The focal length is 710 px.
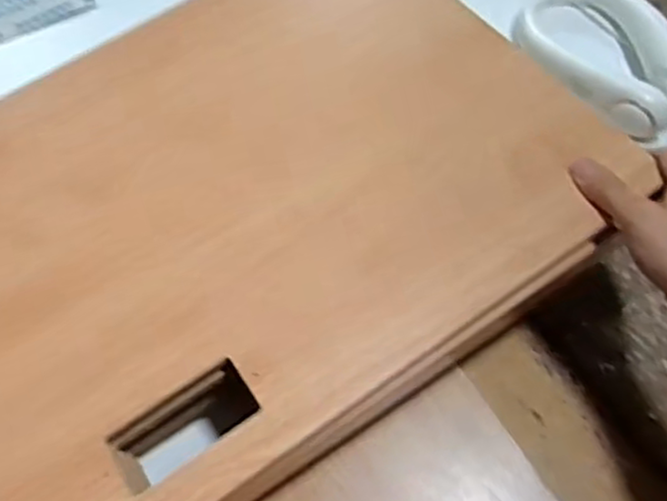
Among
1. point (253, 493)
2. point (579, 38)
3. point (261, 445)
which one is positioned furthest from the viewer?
point (579, 38)

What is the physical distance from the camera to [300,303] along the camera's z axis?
0.51 metres

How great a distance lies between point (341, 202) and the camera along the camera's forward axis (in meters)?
0.55

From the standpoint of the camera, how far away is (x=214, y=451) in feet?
1.52

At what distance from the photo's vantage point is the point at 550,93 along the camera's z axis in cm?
58.1

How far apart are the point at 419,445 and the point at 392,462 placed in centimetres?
2.7

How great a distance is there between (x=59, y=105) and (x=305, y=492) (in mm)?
378

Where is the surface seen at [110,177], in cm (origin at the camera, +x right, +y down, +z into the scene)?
(-17.7, -5.8, 54.0)

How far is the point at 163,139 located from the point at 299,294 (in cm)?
16.3

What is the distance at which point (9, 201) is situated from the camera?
541 mm

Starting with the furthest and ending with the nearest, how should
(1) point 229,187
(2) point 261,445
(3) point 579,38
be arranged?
(3) point 579,38 → (1) point 229,187 → (2) point 261,445

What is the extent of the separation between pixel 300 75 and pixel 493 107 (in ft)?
0.51

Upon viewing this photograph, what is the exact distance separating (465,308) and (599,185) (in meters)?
0.14

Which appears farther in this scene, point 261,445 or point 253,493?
point 253,493

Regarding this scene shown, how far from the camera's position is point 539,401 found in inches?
26.10

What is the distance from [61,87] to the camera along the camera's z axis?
0.55 metres

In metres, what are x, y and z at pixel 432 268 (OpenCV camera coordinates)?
(0.068, 0.011, 0.529)

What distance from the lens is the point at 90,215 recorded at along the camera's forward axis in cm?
53.3

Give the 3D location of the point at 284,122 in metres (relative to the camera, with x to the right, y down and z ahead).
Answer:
(-0.041, -0.104, 0.563)

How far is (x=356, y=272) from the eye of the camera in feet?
1.73

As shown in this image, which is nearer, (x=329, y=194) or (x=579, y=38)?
(x=329, y=194)

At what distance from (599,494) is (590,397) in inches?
3.16

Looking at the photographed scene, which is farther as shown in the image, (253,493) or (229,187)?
(253,493)
